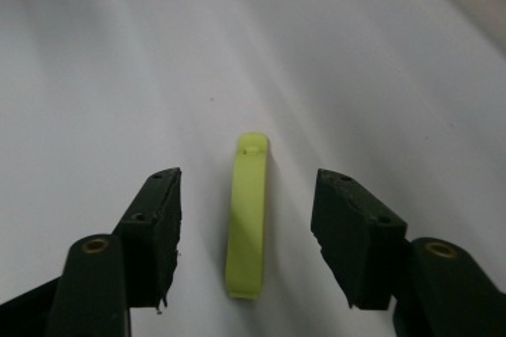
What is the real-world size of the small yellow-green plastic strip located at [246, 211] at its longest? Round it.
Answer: 7 cm
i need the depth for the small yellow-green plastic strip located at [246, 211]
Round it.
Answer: 12 cm
